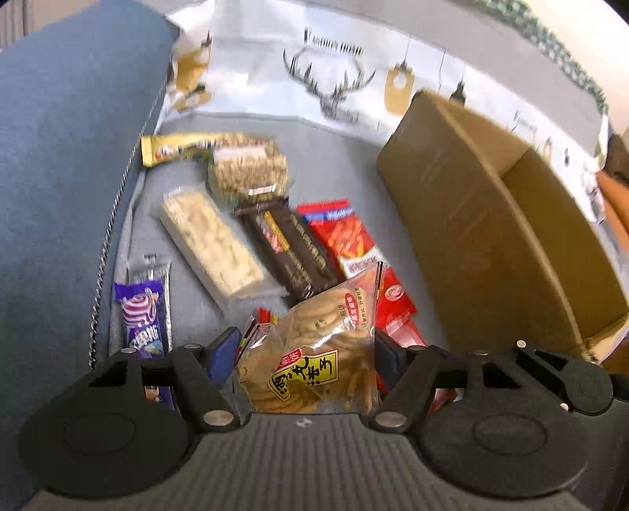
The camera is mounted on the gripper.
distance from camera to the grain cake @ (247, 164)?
It's about 26.9 cm away.
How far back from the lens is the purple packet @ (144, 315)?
16.7 cm or so.
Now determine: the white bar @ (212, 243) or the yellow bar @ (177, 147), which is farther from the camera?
The yellow bar is more distant.
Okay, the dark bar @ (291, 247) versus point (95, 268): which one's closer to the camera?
Point (95, 268), it seems.
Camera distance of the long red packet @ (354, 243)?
That's 28.0 cm.
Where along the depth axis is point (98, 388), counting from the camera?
6.1 cm or so.
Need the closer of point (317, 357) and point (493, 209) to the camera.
The closer one is point (317, 357).
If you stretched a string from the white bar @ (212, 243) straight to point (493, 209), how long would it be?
Approximately 23.0 cm.
